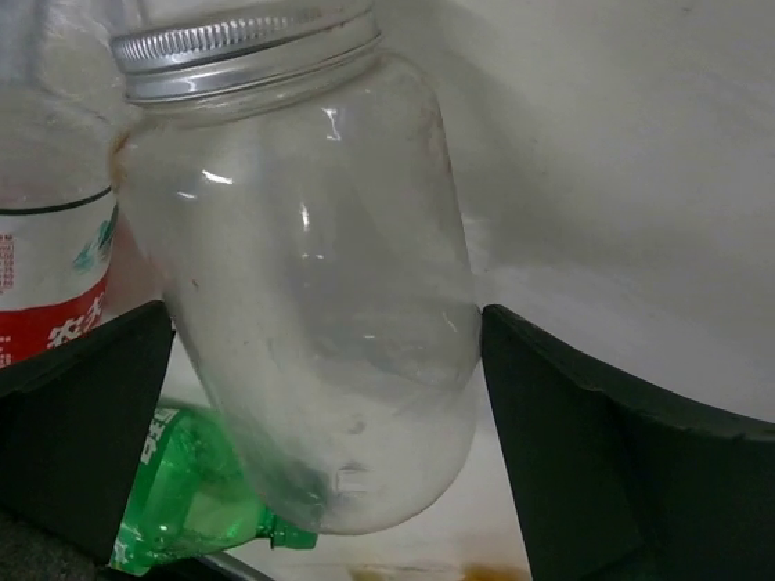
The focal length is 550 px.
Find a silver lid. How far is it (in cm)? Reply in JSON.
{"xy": [252, 42], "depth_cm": 10.3}
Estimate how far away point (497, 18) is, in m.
0.13
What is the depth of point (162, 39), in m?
0.10
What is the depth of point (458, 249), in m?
0.14
